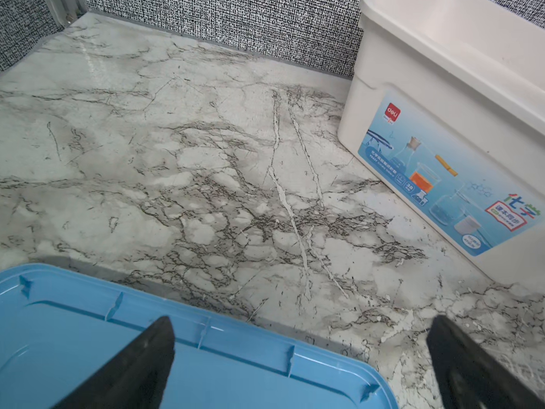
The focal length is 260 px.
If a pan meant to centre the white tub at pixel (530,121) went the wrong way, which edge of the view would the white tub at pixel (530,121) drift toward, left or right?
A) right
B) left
A) right

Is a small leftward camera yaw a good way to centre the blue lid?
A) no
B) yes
B) yes

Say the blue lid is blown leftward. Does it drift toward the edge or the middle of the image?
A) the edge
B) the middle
A) the edge

